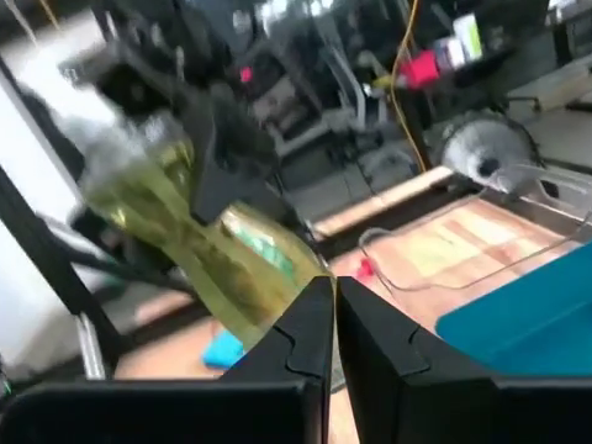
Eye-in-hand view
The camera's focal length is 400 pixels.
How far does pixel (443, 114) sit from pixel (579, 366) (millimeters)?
Approximately 3542 mm.

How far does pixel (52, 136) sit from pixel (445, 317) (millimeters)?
Approximately 3904 mm.

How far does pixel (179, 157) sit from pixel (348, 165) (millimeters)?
Approximately 3667 mm.

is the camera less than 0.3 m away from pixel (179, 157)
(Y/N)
Y

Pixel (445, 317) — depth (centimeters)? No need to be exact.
40 cm from the camera.

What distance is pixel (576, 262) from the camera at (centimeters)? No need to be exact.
41 cm or so.

